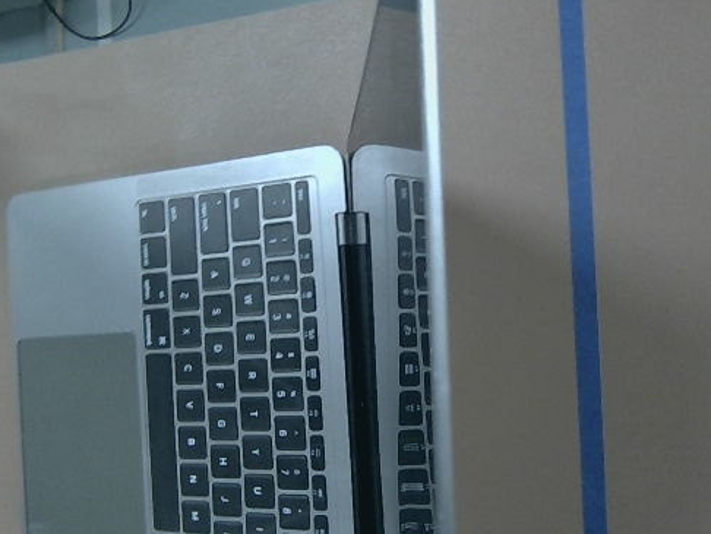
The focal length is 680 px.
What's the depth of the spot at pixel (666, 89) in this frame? 29.1 centimetres
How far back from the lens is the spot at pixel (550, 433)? 30.2 centimetres
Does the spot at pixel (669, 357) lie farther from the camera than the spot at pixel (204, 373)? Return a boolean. false
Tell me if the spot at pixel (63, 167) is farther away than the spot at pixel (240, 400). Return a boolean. true
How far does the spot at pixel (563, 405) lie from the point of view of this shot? 30.1 centimetres
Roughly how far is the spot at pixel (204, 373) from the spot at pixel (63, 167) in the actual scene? 15.4 centimetres
